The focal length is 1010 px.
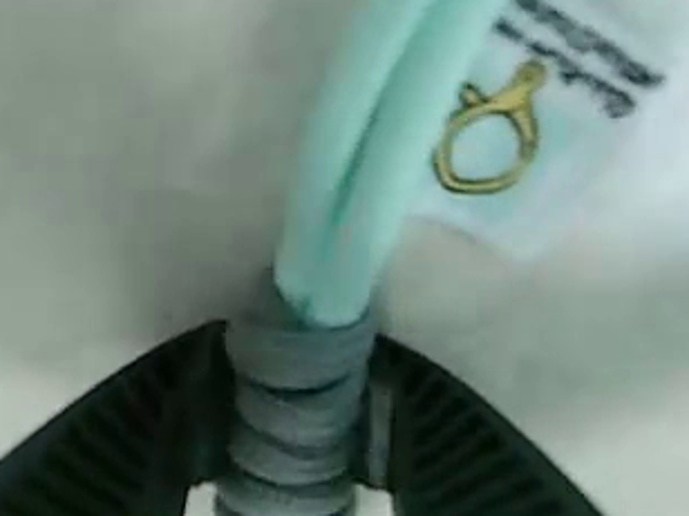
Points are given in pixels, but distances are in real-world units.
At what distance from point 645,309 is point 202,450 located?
5.9 cm

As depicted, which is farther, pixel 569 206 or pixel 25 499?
pixel 569 206

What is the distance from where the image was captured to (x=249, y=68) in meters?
0.116

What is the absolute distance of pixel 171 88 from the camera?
0.117m

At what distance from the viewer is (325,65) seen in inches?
4.58

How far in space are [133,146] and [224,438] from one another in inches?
1.48

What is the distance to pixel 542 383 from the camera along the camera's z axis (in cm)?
13.7

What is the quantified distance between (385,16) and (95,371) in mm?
61

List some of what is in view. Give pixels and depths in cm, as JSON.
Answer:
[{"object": "pouch", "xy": [354, 177], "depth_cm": 11.7}, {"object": "white tag", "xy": [535, 110], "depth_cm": 12.0}]

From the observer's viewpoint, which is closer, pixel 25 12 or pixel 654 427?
pixel 25 12

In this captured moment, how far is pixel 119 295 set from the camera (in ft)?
0.425

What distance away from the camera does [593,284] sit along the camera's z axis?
131 mm

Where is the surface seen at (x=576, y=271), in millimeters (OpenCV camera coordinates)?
(30, 2, 130)

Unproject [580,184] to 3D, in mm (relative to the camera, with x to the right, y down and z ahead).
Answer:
(29, -9, 125)

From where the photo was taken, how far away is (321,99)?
117 millimetres

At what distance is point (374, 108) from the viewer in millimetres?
115

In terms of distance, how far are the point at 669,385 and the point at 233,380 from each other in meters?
0.058

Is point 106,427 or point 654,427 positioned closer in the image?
point 106,427
